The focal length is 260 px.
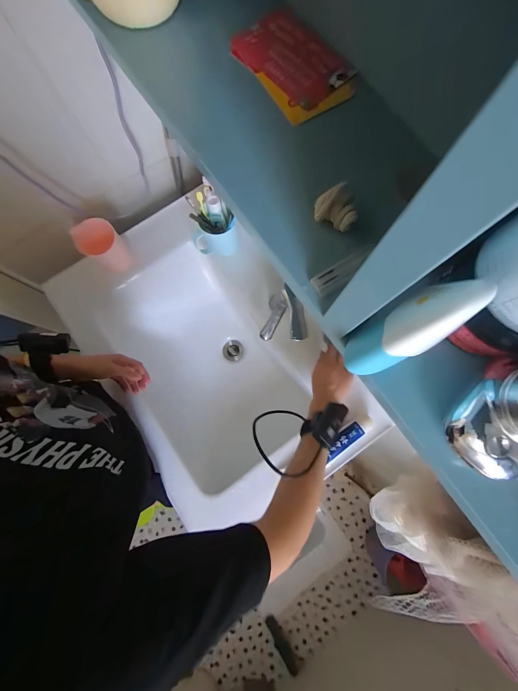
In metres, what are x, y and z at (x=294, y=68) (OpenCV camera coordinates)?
(0.027, -0.213, 0.203)

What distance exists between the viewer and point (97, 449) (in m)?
0.289

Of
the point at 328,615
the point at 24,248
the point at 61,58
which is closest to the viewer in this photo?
the point at 61,58

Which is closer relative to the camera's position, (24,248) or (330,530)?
(24,248)

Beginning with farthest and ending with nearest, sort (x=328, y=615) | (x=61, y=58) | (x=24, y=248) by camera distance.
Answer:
(x=328, y=615) > (x=24, y=248) > (x=61, y=58)

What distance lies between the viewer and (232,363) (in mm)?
733

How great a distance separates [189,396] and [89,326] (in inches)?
11.78

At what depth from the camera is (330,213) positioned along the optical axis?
0.172 meters

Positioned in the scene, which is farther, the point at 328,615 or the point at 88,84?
the point at 328,615

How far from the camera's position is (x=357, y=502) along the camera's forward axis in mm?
1279

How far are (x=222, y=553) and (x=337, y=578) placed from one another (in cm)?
131.6

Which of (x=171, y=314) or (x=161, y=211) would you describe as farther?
(x=171, y=314)

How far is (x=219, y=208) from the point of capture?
517 millimetres

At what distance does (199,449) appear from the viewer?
1.995 ft

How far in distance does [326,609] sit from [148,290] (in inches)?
60.11

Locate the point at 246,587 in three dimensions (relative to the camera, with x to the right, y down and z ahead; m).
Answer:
(-0.013, 0.251, 0.274)

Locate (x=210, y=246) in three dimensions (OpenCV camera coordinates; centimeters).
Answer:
(-11.4, -23.0, 61.6)

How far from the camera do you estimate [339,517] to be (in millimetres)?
1285

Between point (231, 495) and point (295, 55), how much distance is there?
626 mm

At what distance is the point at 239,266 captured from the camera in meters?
0.649

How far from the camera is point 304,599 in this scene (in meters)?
1.192

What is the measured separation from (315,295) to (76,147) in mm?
656

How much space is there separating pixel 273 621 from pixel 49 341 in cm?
147.2
